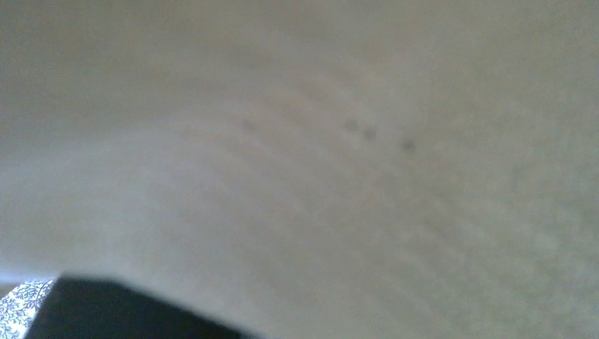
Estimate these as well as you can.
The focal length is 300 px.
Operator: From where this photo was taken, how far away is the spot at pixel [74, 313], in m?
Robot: The camera is 0.030m from the spot at pixel [74, 313].
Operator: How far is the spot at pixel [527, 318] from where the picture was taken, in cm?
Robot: That's 5.2cm.
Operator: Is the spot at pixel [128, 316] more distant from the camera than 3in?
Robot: No
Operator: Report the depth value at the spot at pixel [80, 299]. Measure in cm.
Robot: 3.1cm.
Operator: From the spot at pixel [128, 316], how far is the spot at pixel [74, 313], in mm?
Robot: Somewhere around 6mm.
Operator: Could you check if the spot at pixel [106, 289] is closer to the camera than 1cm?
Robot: No
